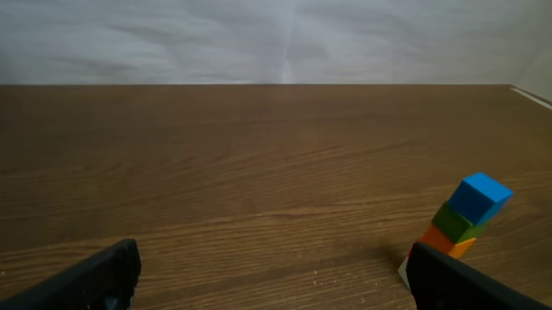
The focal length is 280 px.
Determine if the green cube @ (x=453, y=224) is positioned left of the end effector. Answer: No
How much left-right adjustment before the fingers are lined up with the blue cube @ (x=479, y=197)? Reply in plain English. Answer: It's 15.3 cm right.
How far left or right should I steer the arm to line up with the orange plastic cube @ (x=434, y=238)? Reply in plain English. Answer: 14.3 cm right, roughly.
fingertips to the green cube @ (x=453, y=224), forward component along the gripper's pointing direction only? Reply in plain English. Answer: 12.3 cm in the pointing direction.
